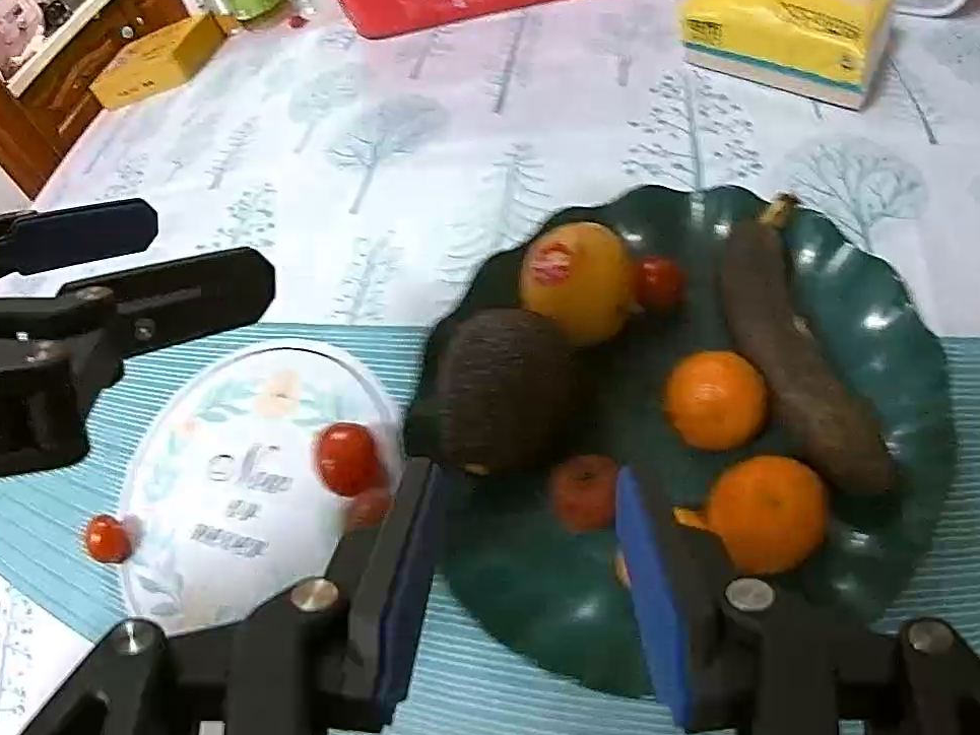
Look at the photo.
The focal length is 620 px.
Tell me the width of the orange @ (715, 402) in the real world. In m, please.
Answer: about 0.041 metres
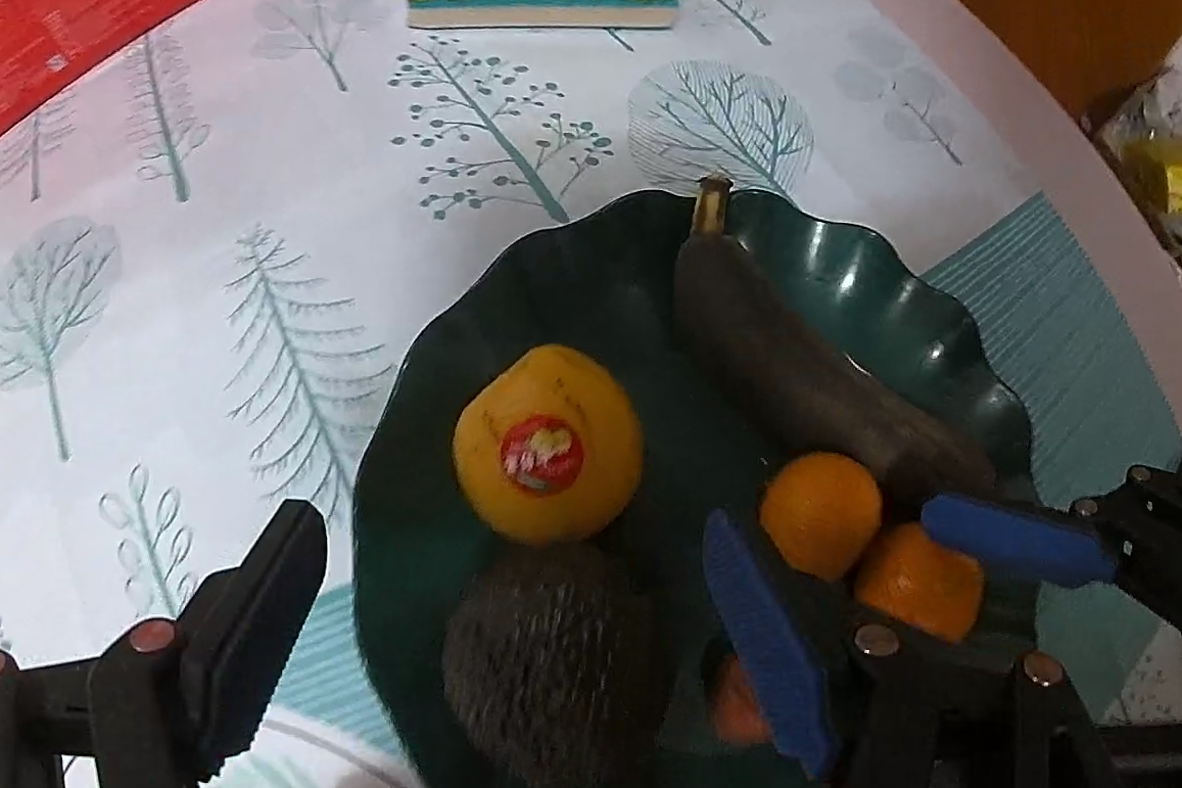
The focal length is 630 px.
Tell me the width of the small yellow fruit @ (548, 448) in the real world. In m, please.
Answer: about 0.050 metres
